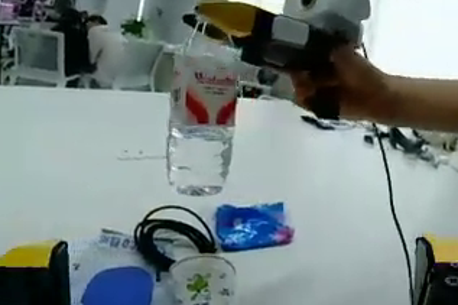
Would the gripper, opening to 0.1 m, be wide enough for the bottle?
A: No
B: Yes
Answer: B
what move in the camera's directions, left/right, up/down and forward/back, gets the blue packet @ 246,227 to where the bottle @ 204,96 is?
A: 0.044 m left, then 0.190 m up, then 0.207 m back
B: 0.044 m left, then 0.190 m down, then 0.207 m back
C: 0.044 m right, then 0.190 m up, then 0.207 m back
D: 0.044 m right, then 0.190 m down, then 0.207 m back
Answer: A
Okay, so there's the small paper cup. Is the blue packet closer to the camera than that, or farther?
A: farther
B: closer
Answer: A
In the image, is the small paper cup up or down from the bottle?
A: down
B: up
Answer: A
